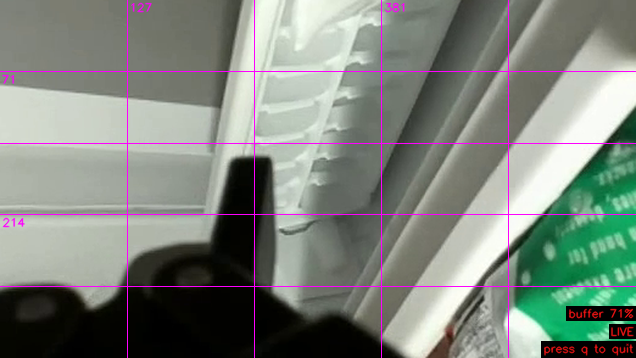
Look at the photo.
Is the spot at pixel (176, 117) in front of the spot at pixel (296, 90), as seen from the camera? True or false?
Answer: False.
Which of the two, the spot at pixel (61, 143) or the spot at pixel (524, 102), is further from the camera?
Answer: The spot at pixel (61, 143).
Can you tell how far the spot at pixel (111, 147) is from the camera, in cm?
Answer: 73.3 centimetres.
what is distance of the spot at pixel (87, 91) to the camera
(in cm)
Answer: 66.0 centimetres.
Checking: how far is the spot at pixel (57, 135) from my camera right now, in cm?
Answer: 69.1 centimetres.
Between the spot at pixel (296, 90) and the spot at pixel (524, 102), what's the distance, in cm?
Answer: 29.4 centimetres.
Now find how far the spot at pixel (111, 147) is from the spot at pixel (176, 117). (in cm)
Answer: 5.8 centimetres.
